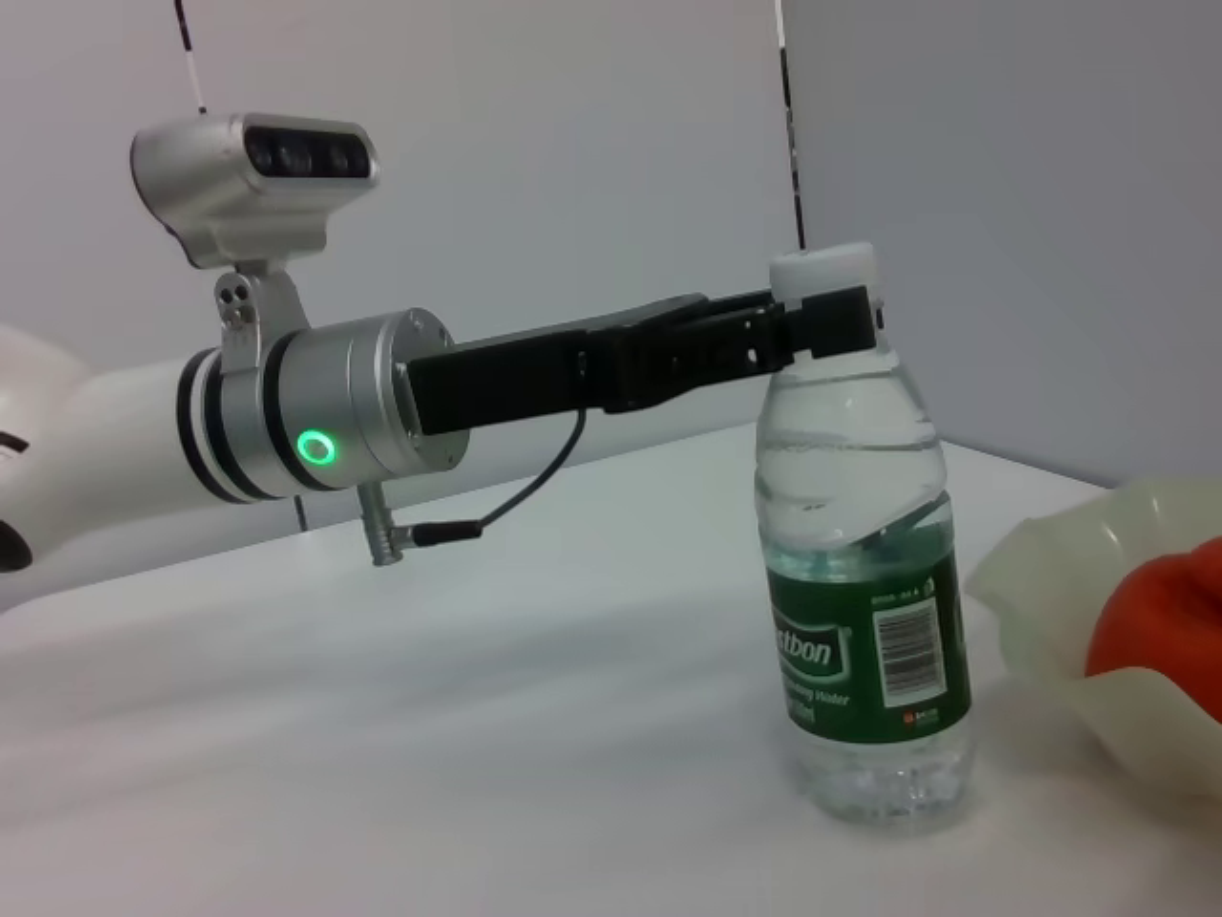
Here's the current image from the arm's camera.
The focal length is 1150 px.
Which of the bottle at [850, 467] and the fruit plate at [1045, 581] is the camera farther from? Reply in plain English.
For the bottle at [850, 467] versus the fruit plate at [1045, 581], the deeper object is the fruit plate.
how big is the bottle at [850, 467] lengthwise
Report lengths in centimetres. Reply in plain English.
The overall length of the bottle at [850, 467] works out to 14.8 centimetres.
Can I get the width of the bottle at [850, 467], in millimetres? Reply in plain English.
The span of the bottle at [850, 467] from edge to edge is 57 millimetres.
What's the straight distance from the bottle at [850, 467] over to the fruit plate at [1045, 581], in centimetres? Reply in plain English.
Taking depth into account, the bottle at [850, 467] and the fruit plate at [1045, 581] are 13.5 centimetres apart.
